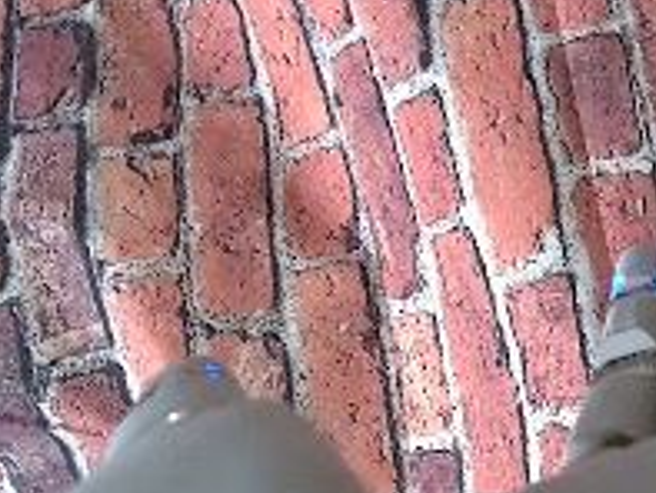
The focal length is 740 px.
<question>Which sits in front relative to the camera, the surface at (467, 391) or the surface at (78, 191)?</question>
<answer>the surface at (467, 391)</answer>
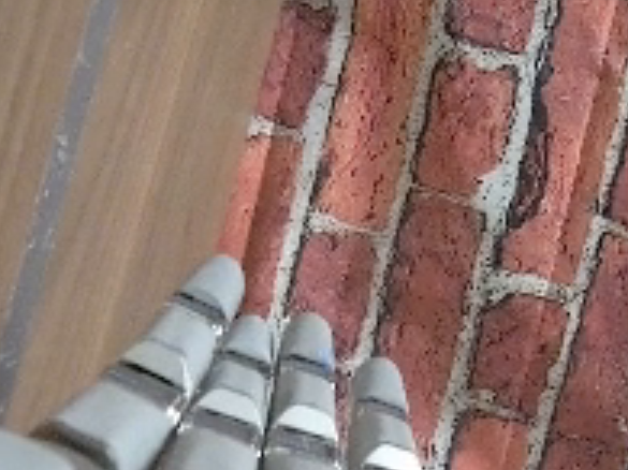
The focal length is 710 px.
<question>Which sits in front relative to the camera, the surface at (619, 214) or the surface at (120, 336)?</question>
<answer>the surface at (120, 336)</answer>
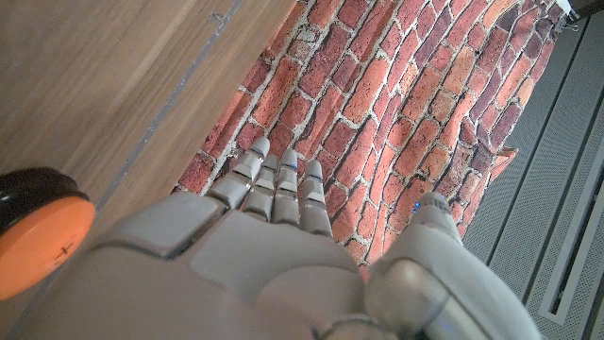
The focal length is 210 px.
<question>Which sits in front relative to the camera, the surface at (448, 107) or the surface at (535, 78)?</question>
<answer>the surface at (448, 107)</answer>
